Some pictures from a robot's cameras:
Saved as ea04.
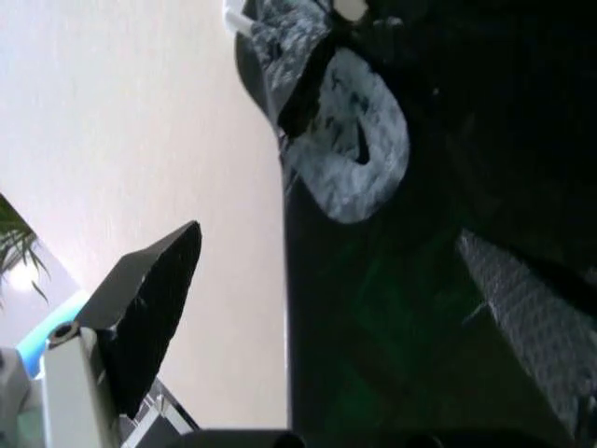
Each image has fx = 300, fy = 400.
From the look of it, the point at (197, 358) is 47.9 cm from the camera.
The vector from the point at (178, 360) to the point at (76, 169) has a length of 27.9 cm.
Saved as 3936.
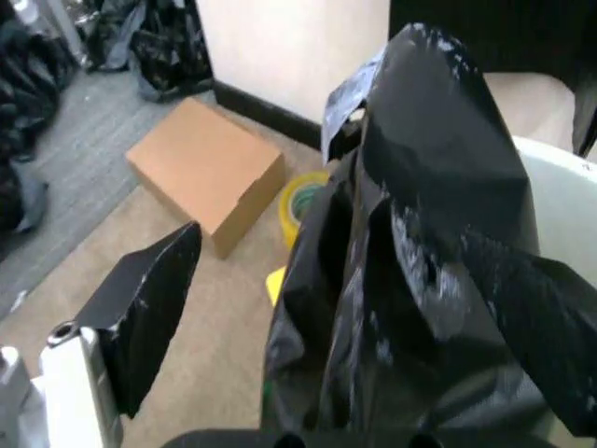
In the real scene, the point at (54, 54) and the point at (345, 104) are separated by 104.1 cm, point to point.
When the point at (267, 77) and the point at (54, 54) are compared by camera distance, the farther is the point at (54, 54).
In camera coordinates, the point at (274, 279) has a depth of 46.9 cm.
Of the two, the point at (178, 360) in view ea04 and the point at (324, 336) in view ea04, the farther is the point at (178, 360) in view ea04.
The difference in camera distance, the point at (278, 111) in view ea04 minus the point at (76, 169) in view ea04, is -27.5 cm.
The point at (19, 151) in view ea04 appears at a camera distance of 50.6 cm.
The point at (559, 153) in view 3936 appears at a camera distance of 22.7 cm.
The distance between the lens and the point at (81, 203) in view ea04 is 47.0 cm.
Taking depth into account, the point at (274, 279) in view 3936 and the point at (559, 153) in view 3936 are 35.1 cm apart.
